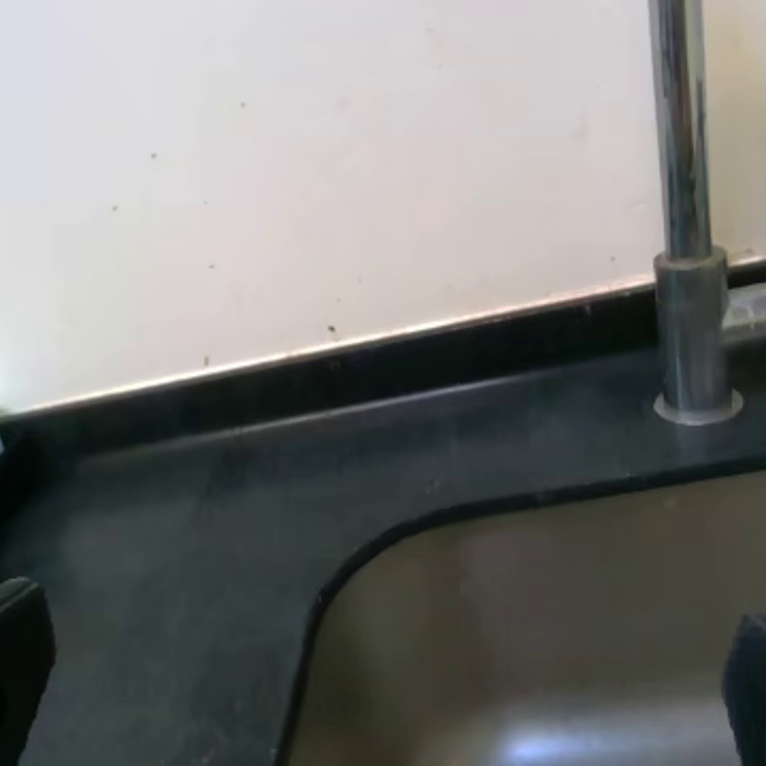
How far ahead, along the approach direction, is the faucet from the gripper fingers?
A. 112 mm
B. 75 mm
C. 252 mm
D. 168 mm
C. 252 mm
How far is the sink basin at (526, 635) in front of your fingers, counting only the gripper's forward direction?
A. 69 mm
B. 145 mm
B. 145 mm
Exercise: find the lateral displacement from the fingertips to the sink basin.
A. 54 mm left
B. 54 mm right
B. 54 mm right
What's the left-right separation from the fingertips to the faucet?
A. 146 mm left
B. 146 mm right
B. 146 mm right
